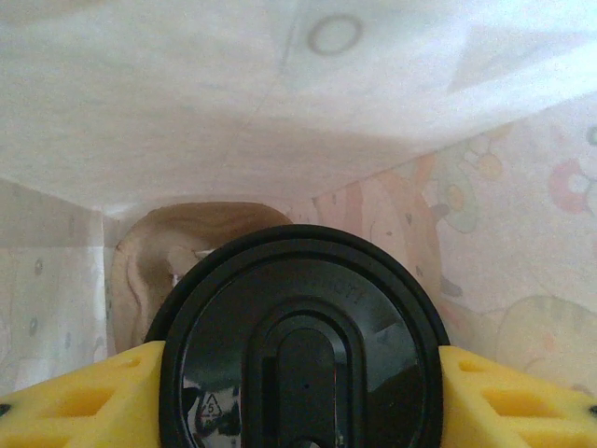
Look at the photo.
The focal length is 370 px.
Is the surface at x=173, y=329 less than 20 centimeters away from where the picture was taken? yes
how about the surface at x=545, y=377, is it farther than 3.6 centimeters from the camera yes
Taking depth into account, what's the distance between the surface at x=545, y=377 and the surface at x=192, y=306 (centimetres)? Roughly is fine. 8 centimeters
